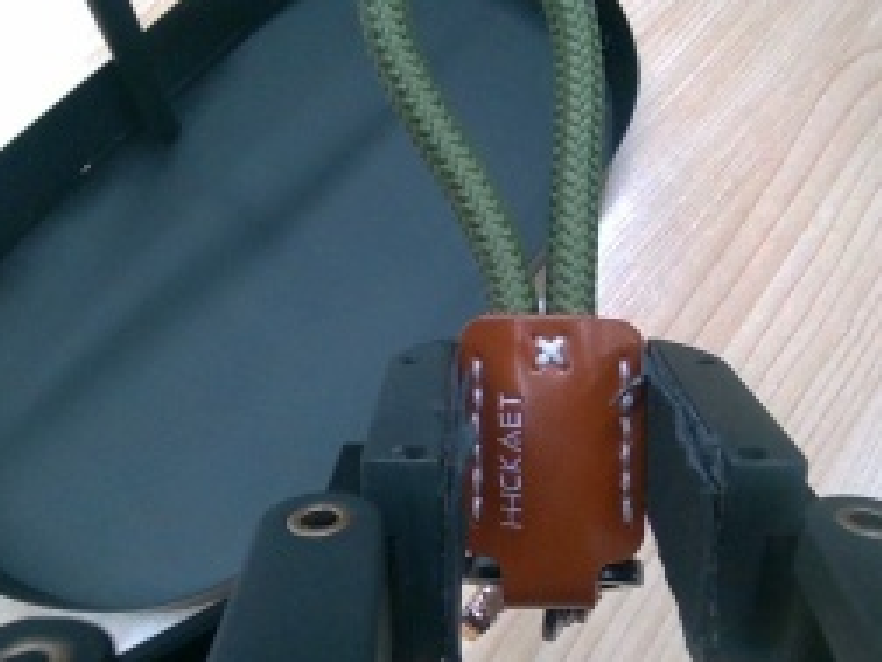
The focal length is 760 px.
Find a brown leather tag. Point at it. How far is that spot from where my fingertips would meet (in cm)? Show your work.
Where the fingertips would meet: pixel (537, 384), depth: about 10.8 cm
Brown leather tag: pixel (551, 369), depth: about 9.3 cm
Forward = object depth - fingertip depth = 9.3 - 10.8 = -1.5 cm
Right of the fingertips: about 0.1 cm
Down from the fingertips: about -0.1 cm
Total distance = sqrt(forward^2 + right^2 + down^2) = sqrt((-1.5)^2 + 0.1^2 + (-0.1)^2) = 1.5 cm
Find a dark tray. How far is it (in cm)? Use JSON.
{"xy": [152, 302], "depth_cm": 26.2}
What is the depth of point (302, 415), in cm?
25.8
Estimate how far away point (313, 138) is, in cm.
28.7
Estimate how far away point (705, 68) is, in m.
0.32
